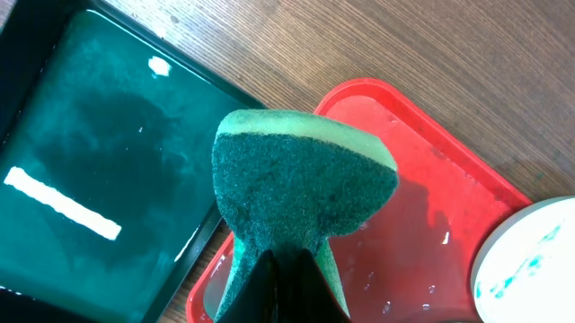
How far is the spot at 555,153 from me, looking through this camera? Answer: 316 millimetres.
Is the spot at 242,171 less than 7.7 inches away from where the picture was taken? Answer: Yes.
